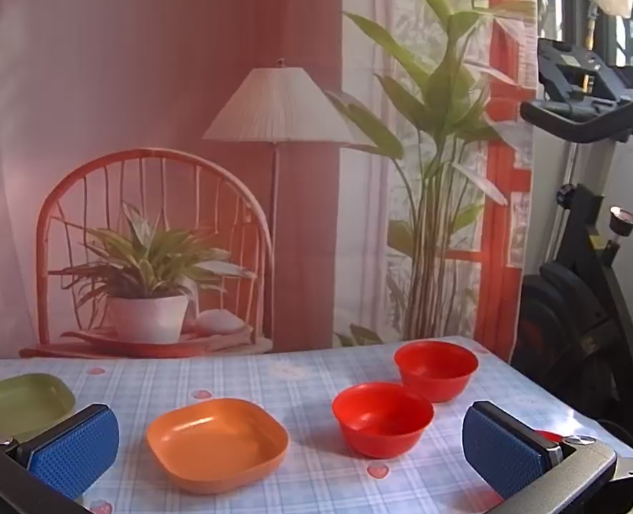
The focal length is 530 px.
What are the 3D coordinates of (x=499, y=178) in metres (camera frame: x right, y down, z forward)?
(0.350, -0.150, 0.974)

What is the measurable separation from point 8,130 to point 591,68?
1155 mm

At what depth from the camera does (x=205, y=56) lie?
0.810 metres

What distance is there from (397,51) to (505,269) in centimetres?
47.1

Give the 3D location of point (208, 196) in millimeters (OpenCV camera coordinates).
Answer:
(-180, -101, 878)

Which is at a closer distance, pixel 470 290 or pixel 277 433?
pixel 277 433

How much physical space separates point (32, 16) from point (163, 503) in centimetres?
76.5

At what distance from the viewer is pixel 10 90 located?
0.757 metres

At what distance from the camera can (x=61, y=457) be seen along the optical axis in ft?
0.312

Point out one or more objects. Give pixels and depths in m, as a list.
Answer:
- exercise bike (591, 268): 0.971 m
- checked cloth (315, 504): 0.512 m

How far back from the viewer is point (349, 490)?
0.535 metres

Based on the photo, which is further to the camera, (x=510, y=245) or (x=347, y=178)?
(x=510, y=245)

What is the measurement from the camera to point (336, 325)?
1.002 meters

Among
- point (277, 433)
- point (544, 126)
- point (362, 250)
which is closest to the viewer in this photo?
point (277, 433)

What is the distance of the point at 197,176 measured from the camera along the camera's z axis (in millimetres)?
865

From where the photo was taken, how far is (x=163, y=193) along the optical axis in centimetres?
86.0

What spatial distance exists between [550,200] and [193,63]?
3.357ft

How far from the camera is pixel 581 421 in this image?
26.52 inches
